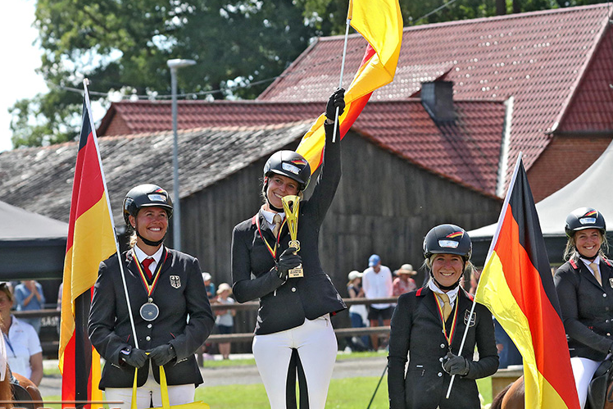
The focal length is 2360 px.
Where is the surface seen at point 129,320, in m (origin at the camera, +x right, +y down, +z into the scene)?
(-1.03, 0.68, 13.77)

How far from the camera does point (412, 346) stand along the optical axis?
45.7 feet

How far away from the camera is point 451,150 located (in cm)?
7432

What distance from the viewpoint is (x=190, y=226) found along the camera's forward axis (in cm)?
6276

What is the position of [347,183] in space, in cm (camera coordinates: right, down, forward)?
(113, -59, 6588)

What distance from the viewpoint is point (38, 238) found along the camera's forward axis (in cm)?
1843

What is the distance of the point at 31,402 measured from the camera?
14.5 meters

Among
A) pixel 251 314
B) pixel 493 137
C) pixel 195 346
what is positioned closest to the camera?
pixel 195 346

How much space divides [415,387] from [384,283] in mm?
38443

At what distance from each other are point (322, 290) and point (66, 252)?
3200mm

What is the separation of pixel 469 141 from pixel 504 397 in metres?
57.9

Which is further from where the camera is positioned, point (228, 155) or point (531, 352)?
point (228, 155)

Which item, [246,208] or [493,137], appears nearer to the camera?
[246,208]

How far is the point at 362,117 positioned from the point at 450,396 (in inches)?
2233

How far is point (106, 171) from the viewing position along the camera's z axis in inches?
2787

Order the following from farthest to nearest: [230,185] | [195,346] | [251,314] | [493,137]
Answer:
[493,137], [230,185], [251,314], [195,346]

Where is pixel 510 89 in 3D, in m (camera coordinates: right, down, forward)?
(6.88, -3.88, 79.78)

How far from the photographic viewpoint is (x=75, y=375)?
16243 millimetres

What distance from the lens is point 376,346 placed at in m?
51.1

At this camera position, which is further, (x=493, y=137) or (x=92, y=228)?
(x=493, y=137)

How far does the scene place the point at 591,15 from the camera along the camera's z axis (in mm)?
78795

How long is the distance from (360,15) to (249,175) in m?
46.7

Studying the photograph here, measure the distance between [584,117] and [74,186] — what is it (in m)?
59.2
